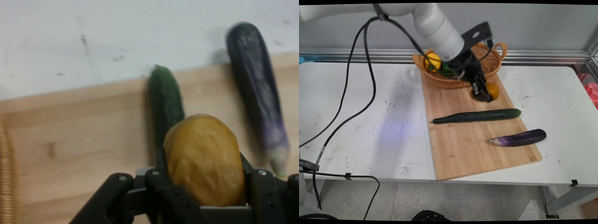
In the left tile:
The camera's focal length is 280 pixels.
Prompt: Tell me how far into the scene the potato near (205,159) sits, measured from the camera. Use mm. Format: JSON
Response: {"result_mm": 142}

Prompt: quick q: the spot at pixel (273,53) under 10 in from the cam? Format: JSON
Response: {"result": false}

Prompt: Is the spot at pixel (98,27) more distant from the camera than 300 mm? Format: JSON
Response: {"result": true}

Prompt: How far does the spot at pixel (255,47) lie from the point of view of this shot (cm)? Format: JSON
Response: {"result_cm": 34}

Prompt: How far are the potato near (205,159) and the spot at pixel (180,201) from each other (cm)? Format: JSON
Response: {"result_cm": 4}

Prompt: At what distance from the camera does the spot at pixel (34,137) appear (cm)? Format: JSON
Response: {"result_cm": 35}

